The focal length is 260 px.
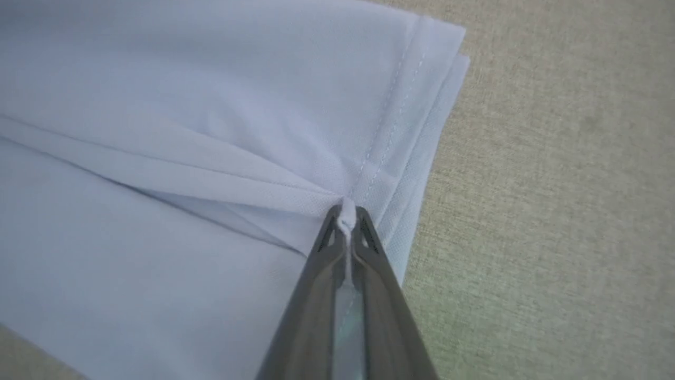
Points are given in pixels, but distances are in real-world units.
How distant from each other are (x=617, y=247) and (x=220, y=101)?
0.18 m

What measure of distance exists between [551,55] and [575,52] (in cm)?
1.3

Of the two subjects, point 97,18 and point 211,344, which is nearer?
point 211,344

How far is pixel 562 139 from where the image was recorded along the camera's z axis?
0.11 meters

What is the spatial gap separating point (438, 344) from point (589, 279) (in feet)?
0.22

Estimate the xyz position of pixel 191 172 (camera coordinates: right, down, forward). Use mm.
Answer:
(-65, -7, 114)

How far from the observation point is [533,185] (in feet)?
0.36

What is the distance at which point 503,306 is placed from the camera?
0.10m

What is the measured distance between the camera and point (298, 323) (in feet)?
0.19

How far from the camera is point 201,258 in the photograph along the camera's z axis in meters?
0.11

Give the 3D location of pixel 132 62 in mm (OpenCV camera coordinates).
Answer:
(-103, -64, 126)

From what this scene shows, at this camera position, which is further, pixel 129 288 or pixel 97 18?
pixel 97 18

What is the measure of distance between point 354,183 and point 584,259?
0.323 feet

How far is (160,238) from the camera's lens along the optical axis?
11.2 cm

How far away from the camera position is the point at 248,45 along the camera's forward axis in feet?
0.40

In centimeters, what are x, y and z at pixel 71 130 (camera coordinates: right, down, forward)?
(-12.9, -2.9, 12.1)

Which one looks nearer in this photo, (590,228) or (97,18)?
(590,228)

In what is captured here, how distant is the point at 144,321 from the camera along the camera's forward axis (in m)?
0.11

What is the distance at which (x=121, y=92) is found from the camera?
124 mm

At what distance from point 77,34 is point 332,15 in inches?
5.33

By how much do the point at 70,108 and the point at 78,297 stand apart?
0.09 metres
